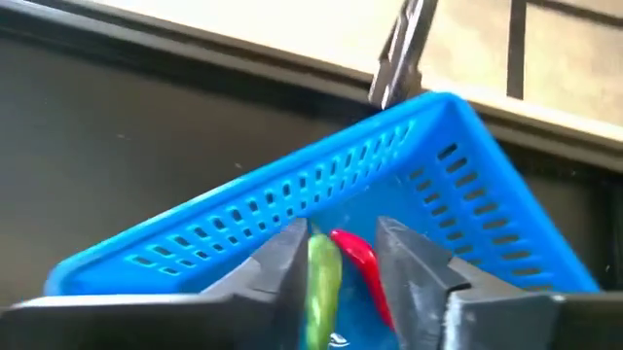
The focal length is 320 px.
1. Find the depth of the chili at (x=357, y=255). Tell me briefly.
Estimated at 14.8 centimetres.
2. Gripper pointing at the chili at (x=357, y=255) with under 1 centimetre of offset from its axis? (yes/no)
No.
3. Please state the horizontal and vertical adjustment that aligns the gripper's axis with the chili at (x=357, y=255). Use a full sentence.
Move the gripper 0.8 centimetres to the right and 3.1 centimetres down.
